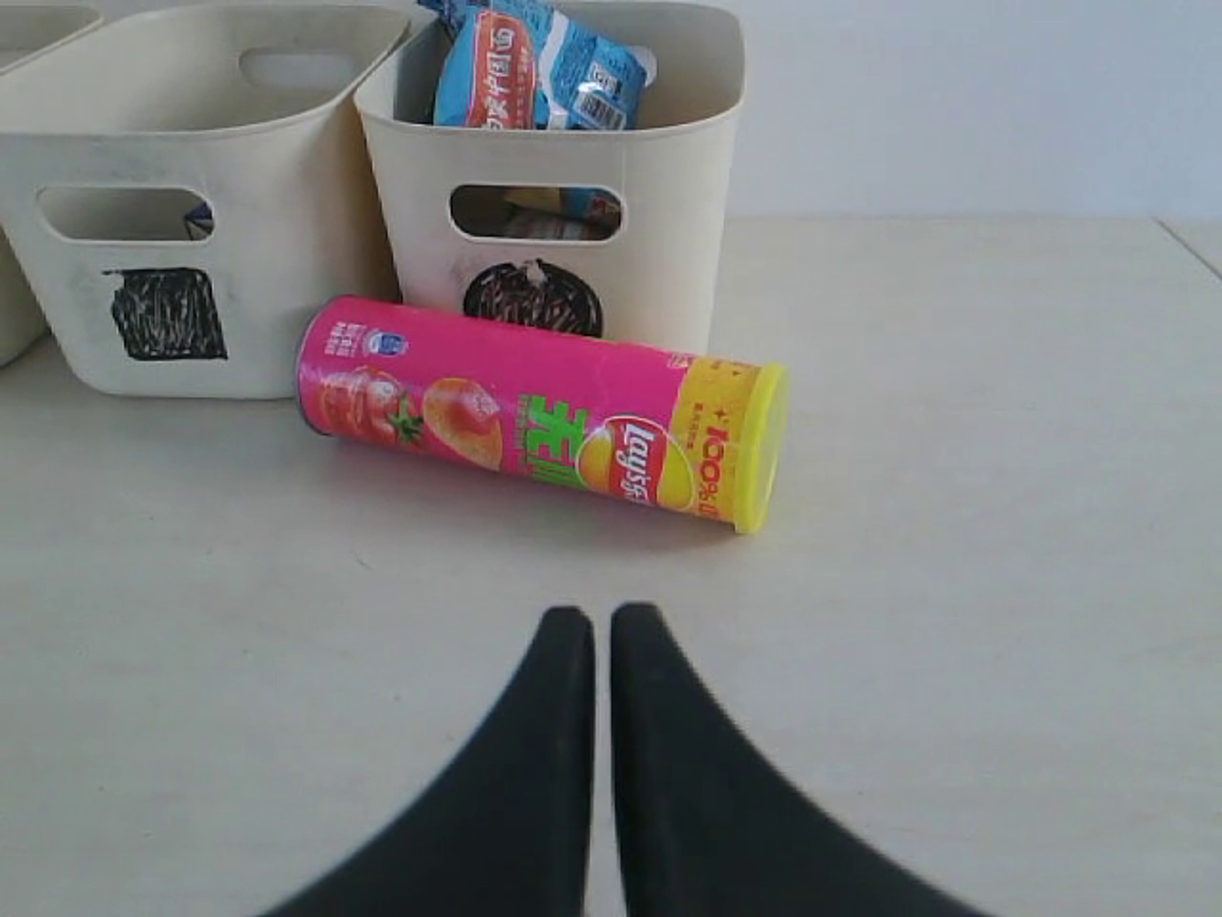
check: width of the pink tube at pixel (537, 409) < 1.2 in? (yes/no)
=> No.
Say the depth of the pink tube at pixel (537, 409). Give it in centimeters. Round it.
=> Roughly 39 cm.
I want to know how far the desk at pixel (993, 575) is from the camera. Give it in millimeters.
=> Around 378 mm.
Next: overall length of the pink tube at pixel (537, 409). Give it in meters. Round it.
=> Around 0.21 m long.
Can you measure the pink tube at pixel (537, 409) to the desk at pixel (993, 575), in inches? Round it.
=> Roughly 8 in in a straight line.
